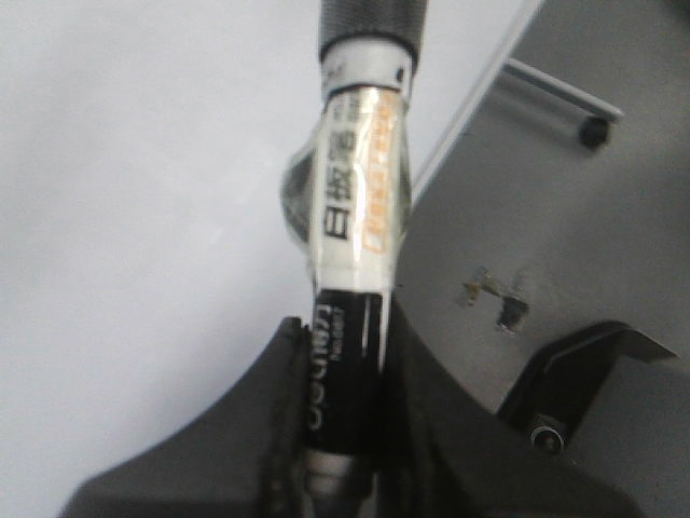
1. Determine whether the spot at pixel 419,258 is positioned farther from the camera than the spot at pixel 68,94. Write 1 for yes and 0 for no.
1
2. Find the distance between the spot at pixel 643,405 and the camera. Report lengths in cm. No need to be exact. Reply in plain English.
73 cm from the camera.
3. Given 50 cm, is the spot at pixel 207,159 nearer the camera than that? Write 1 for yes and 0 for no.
1
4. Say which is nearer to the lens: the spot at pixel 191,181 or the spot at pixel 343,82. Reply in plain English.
Going with the spot at pixel 343,82.
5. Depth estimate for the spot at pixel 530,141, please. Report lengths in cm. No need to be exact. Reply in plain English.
Roughly 117 cm.
